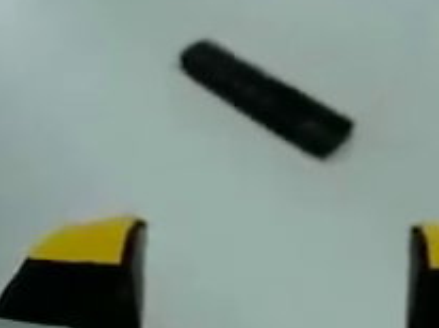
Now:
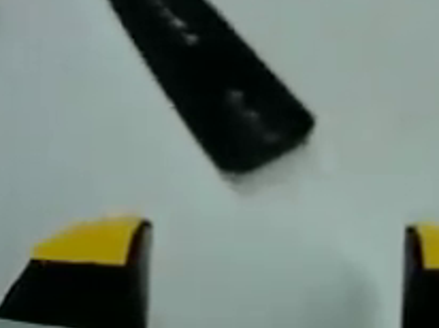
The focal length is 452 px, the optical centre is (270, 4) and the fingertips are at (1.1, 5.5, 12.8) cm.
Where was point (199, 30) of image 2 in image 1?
[249, 82]
